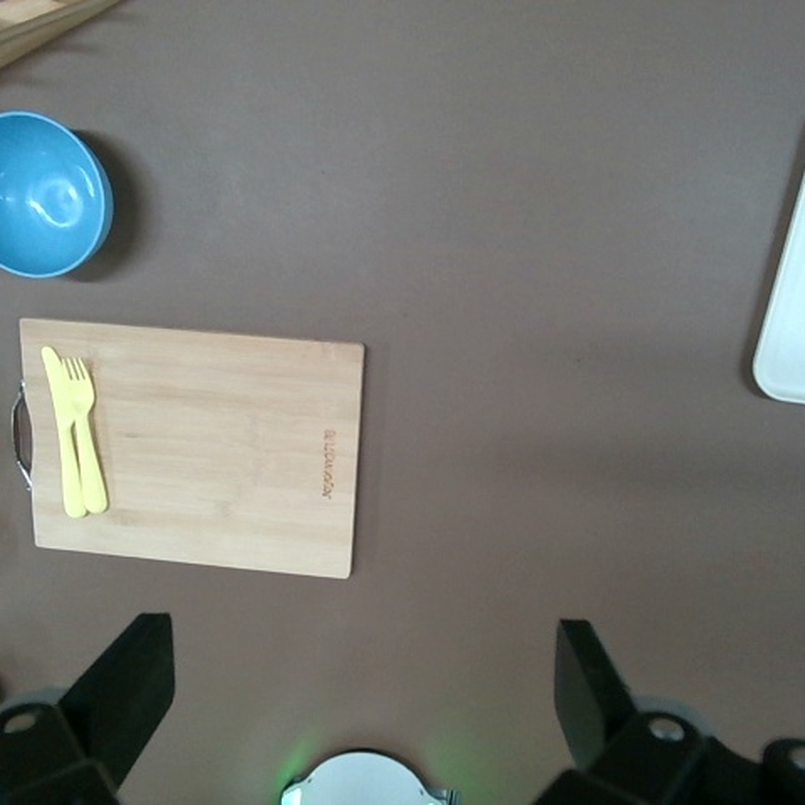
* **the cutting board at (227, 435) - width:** 0.325m
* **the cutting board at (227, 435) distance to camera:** 0.630m
